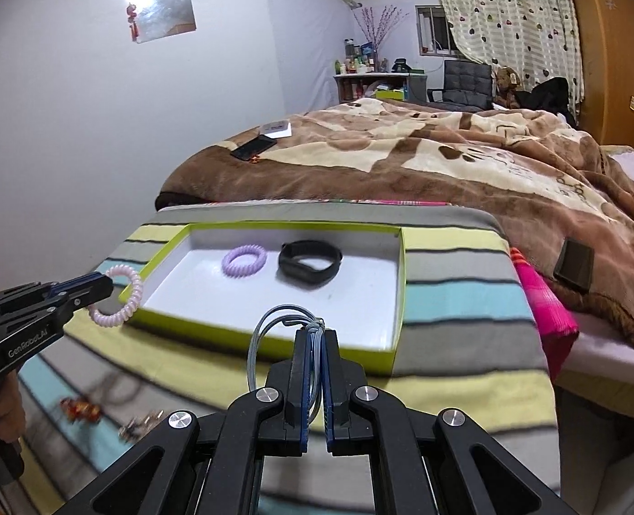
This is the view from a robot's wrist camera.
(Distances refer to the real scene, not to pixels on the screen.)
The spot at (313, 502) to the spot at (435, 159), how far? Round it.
roughly 77cm
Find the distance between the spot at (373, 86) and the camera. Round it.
Approximately 215cm.
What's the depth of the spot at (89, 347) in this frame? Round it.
The camera is 23cm from the spot at (89, 347).
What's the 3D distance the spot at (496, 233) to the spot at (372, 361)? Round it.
The distance is about 26cm.
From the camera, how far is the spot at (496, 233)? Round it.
Approximately 31cm.
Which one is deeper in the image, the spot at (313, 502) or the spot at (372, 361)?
The spot at (372, 361) is deeper.
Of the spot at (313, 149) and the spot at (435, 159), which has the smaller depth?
The spot at (435, 159) sits closer.
